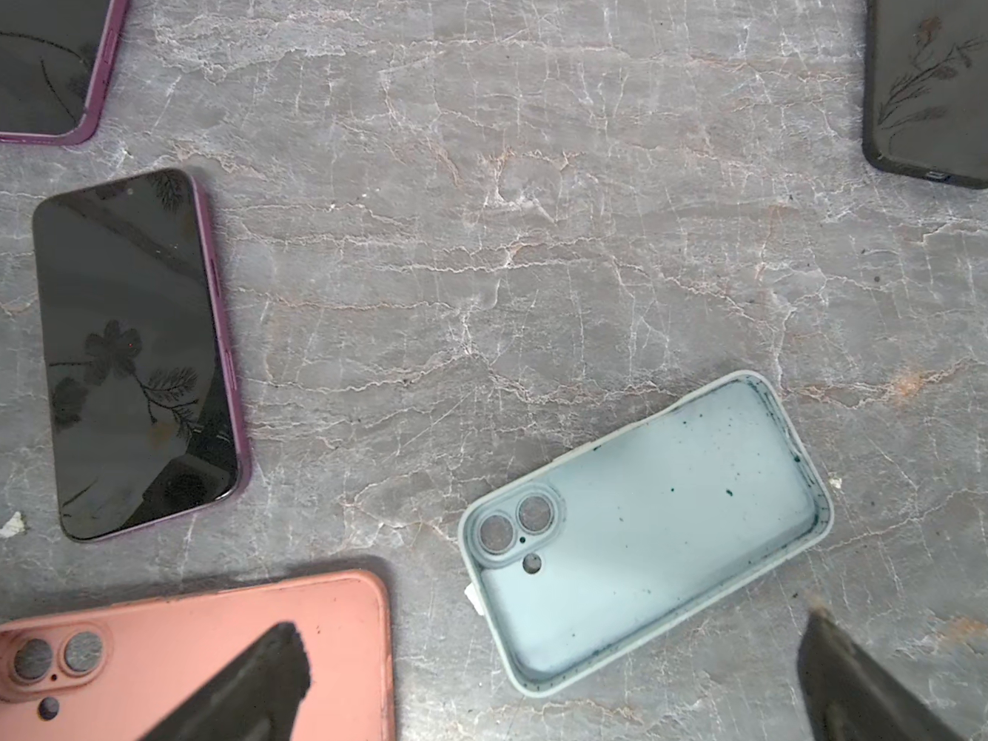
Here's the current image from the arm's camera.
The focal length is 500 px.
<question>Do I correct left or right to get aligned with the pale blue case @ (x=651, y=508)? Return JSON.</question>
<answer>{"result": "right"}</answer>
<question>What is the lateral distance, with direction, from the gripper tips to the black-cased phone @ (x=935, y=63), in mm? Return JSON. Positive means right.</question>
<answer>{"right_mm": 214}</answer>
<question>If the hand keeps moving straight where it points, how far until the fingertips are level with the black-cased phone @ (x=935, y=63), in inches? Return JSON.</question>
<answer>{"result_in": 10}</answer>
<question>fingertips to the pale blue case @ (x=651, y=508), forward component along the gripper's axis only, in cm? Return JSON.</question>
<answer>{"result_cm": 11}</answer>
